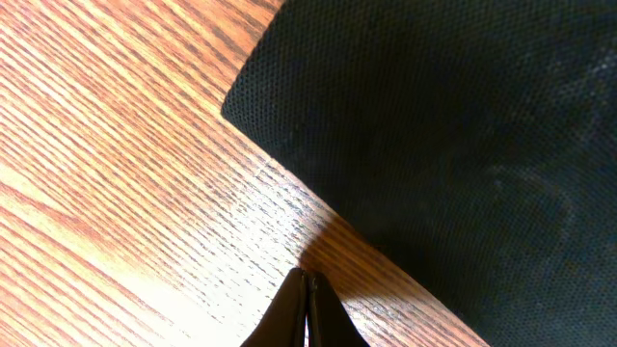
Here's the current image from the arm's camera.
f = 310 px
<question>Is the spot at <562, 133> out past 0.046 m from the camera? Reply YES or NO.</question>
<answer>YES.</answer>
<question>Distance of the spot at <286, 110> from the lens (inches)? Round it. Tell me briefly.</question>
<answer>The camera is separated from the spot at <286, 110> by 3 in.</answer>
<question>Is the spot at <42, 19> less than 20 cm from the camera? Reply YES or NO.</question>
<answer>YES.</answer>
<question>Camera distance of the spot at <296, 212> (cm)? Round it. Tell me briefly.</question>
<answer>In camera coordinates, the spot at <296, 212> has a depth of 9 cm.</answer>
